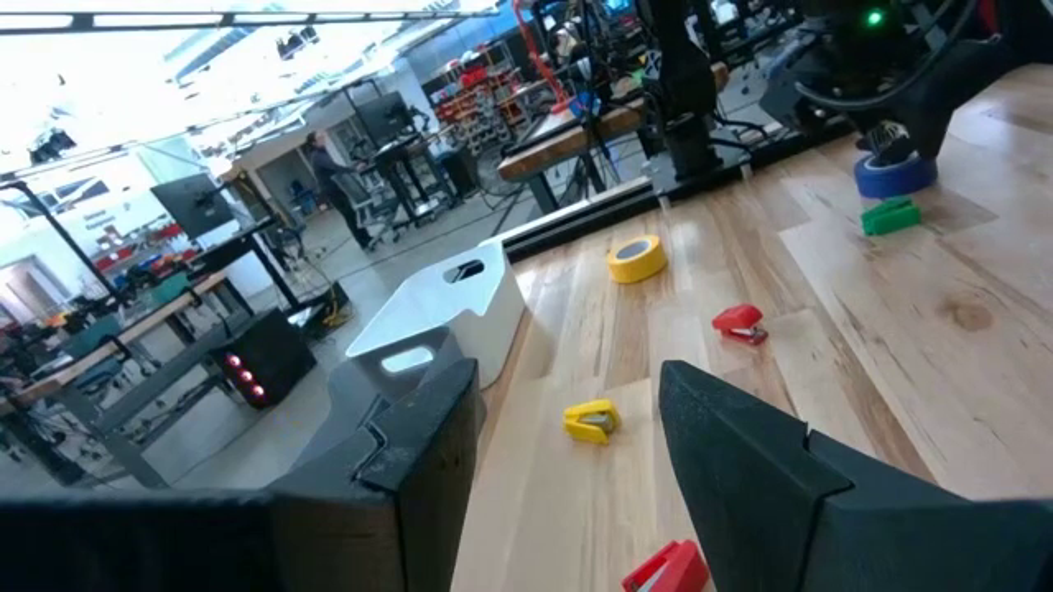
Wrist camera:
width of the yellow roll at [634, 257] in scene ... 0.059 m
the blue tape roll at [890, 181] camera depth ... 0.470 m
